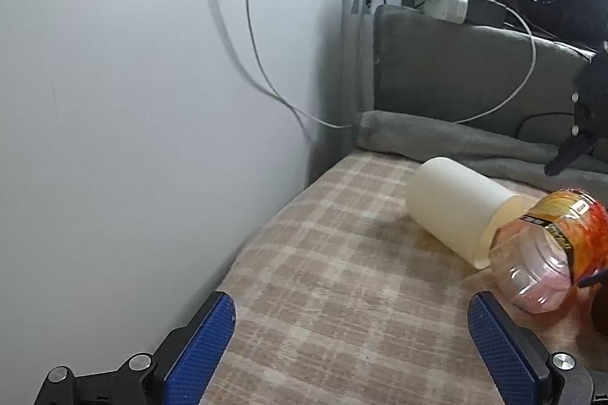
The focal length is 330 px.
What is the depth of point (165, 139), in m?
0.220
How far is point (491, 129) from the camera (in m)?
0.427
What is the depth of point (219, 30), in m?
0.235
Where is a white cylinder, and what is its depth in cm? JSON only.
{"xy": [461, 206], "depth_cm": 25.1}
